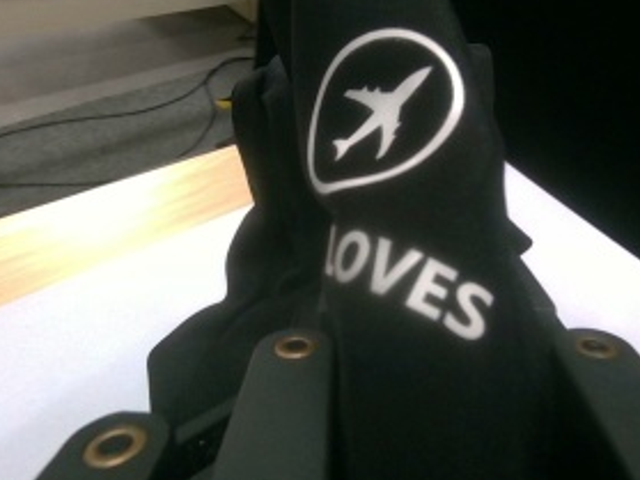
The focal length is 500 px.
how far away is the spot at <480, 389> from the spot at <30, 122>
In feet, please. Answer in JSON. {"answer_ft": 5.4}
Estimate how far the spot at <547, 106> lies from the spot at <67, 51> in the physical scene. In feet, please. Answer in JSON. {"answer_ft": 5.0}
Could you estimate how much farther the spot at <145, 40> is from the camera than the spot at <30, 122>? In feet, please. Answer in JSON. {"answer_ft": 1.2}
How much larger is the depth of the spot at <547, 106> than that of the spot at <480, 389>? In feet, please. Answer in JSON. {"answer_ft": 2.3}
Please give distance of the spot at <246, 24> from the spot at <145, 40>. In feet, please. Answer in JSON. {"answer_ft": 1.4}
